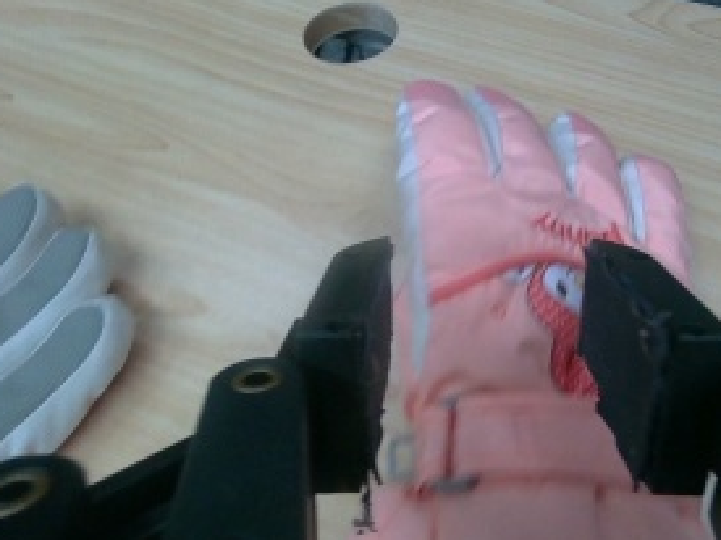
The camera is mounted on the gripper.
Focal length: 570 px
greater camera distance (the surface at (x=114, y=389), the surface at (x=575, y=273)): The surface at (x=114, y=389).
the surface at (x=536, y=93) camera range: 258 millimetres.
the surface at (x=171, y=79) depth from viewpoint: 300 millimetres.
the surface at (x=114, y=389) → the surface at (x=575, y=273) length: 165 millimetres.
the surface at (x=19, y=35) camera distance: 339 millimetres.
